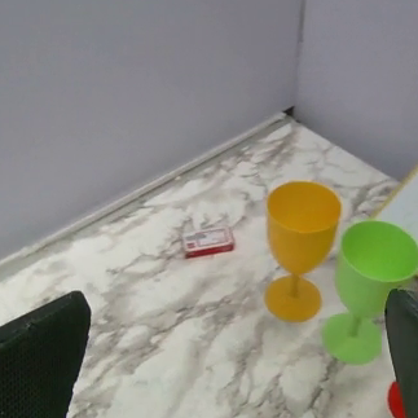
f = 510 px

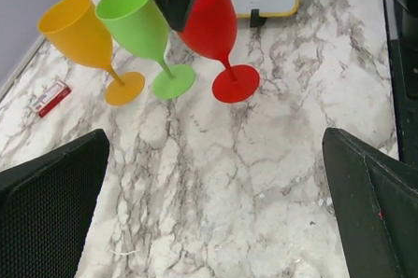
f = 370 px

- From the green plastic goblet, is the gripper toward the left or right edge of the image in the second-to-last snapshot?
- left
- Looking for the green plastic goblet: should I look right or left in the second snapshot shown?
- left
